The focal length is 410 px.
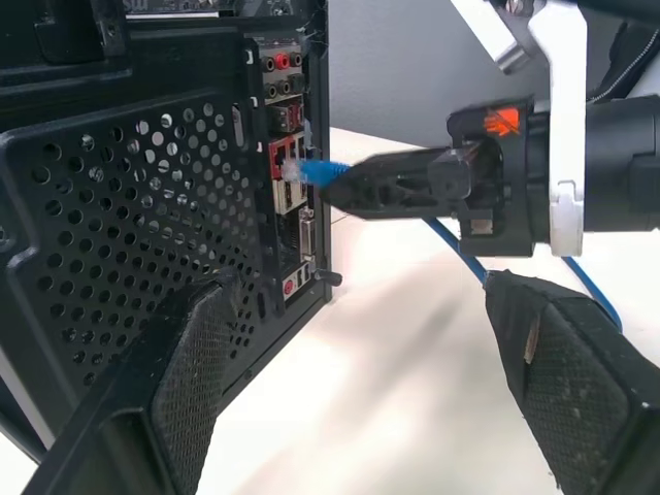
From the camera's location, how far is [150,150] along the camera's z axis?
6.04 inches

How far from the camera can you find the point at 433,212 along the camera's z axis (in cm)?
15.7

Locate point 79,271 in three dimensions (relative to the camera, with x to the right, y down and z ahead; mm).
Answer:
(-88, 8, 141)

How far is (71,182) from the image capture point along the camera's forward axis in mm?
131

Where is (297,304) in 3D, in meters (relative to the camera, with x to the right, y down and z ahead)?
(-0.022, 0.037, 0.273)

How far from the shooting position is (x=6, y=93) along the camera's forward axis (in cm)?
11.1

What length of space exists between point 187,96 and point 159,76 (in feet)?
0.046

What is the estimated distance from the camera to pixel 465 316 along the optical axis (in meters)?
0.289

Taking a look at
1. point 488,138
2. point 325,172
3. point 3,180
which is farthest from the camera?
point 325,172

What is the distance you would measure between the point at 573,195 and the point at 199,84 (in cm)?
14.5

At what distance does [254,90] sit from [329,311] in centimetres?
16.6

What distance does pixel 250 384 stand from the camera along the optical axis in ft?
0.795

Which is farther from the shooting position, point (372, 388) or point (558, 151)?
point (372, 388)

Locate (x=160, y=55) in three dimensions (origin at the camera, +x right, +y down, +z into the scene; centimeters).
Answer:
(-6.3, -7.2, 14.8)

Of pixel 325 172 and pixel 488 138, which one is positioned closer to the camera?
pixel 488 138

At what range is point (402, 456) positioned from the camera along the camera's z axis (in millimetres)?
199

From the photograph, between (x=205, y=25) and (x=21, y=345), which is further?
(x=205, y=25)

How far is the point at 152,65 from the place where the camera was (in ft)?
0.480

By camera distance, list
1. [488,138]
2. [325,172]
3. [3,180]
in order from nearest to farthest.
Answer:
[3,180] → [488,138] → [325,172]

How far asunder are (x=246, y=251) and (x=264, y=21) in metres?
0.113

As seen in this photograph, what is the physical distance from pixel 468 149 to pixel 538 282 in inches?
2.73

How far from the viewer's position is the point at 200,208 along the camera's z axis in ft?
0.600

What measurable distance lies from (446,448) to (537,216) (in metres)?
0.128
